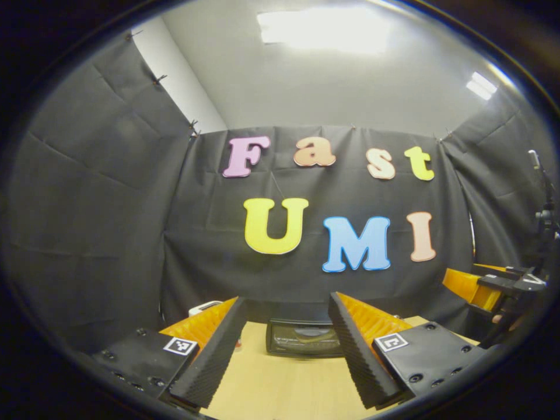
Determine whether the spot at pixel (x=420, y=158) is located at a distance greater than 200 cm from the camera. nope
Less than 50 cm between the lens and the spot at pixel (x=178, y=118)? nope
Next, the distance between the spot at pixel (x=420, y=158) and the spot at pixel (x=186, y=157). ~174.5 cm
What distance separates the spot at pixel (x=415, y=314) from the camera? ~67.2 cm
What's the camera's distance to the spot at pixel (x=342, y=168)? ~107.9 cm
